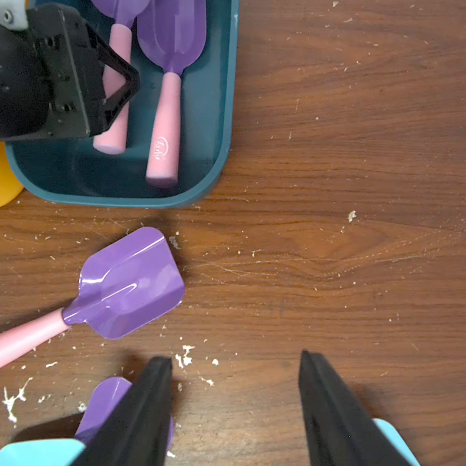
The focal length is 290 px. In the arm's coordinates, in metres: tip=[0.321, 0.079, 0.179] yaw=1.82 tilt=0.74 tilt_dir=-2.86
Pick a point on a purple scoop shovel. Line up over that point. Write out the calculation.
Purple scoop shovel: pixel (130, 278)
Where the gripper would land: (228, 325)
Offset right in the image ≈ -0.082 m
Offset up in the image ≈ 0.035 m
Image right, in the arm's axes = (cos(yaw), sin(yaw)) = (cos(1.82), sin(1.82)) = (-0.247, 0.969)
Image up, in the arm's axes = (-sin(yaw), cos(yaw)) = (-0.969, -0.247)
Move = offset right × image right + offset up × image up = -0.082 × (-0.247, 0.969) + 0.035 × (-0.969, -0.247) = (-0.014, -0.088) m
Goal = tip + move = (0.321, 0.079) + (-0.014, -0.088) = (0.307, -0.009) m
Length of the move = √((-0.014)² + (-0.088)²) = 0.089 m
Lined up already (within 0.02 m)? 0.089 ≥ 0.02, so no
